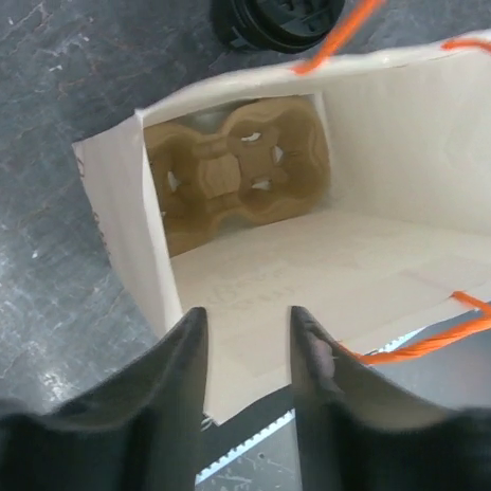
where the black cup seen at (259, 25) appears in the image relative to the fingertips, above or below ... Above.
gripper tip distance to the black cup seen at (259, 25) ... 25.0 cm.
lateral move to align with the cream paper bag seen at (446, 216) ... 13.5 cm to the right.
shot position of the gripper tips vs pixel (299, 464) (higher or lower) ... Higher.
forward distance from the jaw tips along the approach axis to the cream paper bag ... 13.8 cm.
